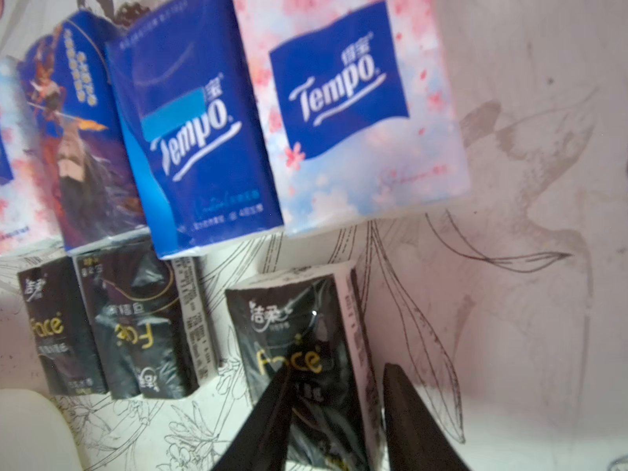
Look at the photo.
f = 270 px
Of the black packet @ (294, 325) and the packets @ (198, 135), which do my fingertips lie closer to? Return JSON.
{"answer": "black packet"}
